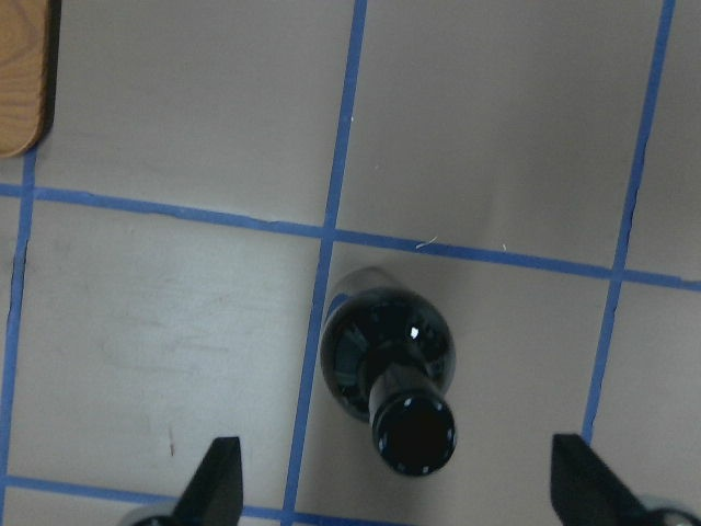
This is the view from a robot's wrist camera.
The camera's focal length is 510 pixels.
**Question:** What is the wooden tray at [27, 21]'s position relative to the fingertips, in the tool frame (millimetres)?
**Answer:** left: 264 / up: 221 / forward: 253

